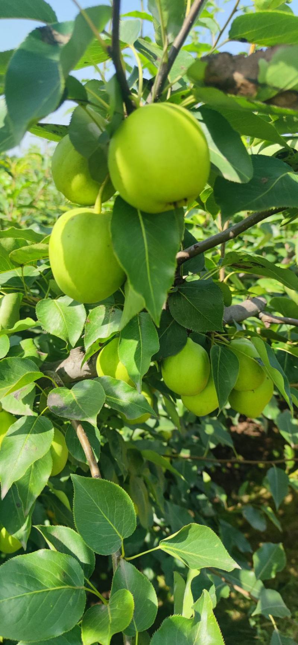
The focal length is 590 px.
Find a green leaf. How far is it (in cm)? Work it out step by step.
Pixel: (147, 251)
Opposite edges: (119, 197), (157, 324)
Size in pixels = sqrt((157 - 119)^2 + (324 - 197)^2) = 133 px
Physical size ≈ 8.9 cm
Distance from the camera = focal length * physical size / size in pixels = 590 * 8.9 / 133 = 39.5 cm
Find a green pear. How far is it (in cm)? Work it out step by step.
Pixel: (159, 158)
Opposite edges: (151, 212), (165, 104)
Size in pixels = sqrt((165 - 151)^2 + (212 - 104)^2) = 109 px
Physical size ≈ 6.7 cm
Distance from the camera = focal length * physical size / size in pixels = 590 * 6.7 / 109 = 36.3 cm
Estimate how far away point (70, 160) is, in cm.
46.0
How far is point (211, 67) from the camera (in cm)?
37.6
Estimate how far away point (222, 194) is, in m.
0.437
